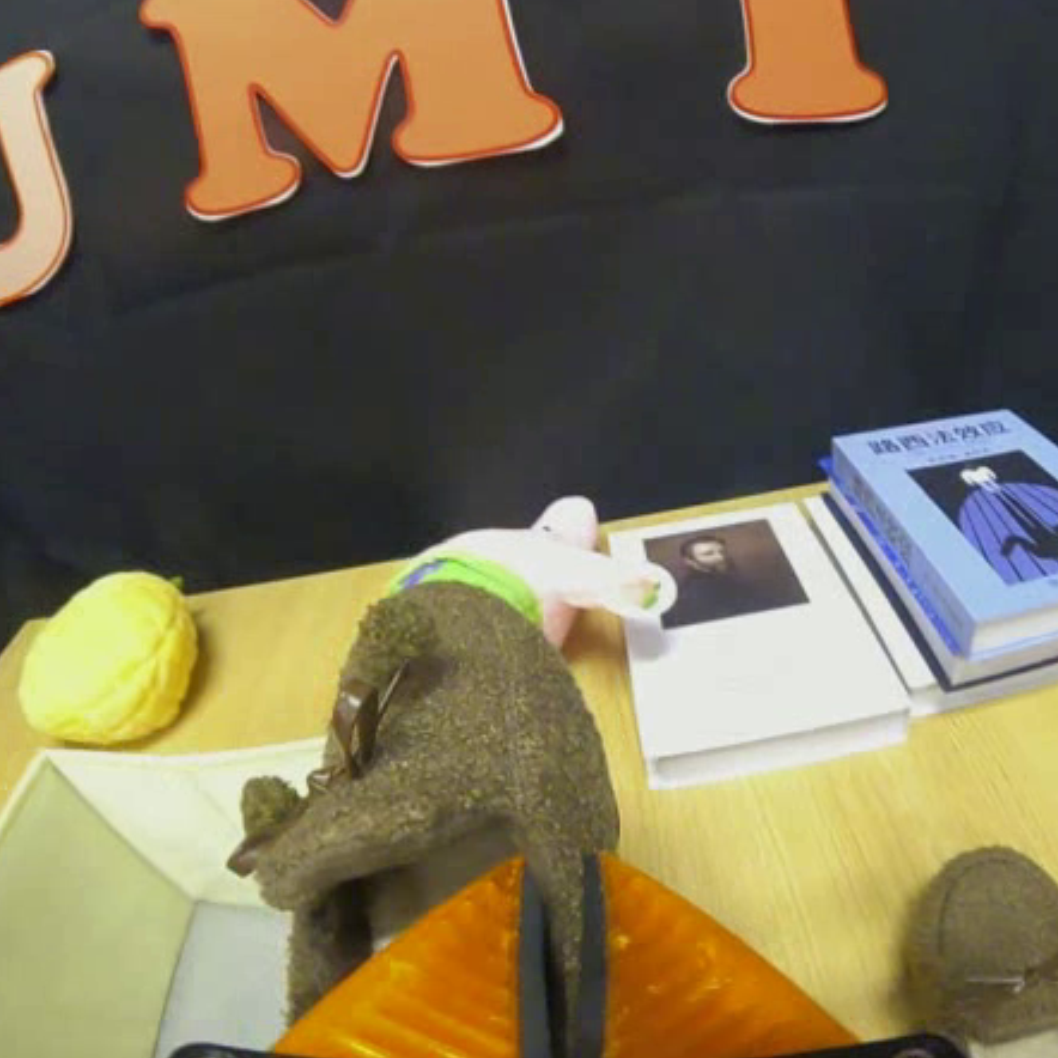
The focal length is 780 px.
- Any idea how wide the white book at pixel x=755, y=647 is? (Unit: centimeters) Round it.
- 16 centimeters
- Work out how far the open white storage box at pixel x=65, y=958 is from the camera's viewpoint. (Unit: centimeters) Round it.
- 27 centimeters
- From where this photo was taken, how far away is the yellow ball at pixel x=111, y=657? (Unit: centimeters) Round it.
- 54 centimeters
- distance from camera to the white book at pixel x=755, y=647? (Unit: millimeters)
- 480 millimeters
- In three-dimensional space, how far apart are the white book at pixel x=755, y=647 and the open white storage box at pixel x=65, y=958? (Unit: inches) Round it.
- 18 inches
